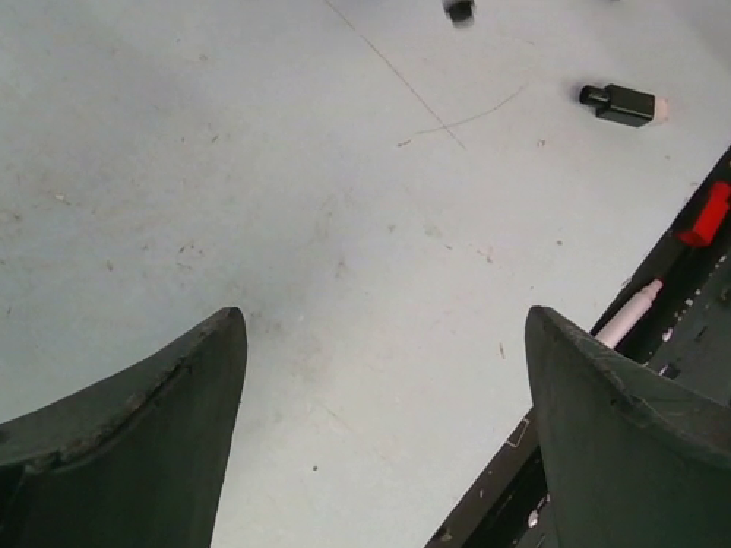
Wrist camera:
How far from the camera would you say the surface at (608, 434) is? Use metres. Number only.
0.091
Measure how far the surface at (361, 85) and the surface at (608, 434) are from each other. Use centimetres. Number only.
19.7
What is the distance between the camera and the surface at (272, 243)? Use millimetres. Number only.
243
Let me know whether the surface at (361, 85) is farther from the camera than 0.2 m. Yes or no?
Yes.
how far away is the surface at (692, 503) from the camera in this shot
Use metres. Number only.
0.066
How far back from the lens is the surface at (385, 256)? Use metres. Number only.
0.252
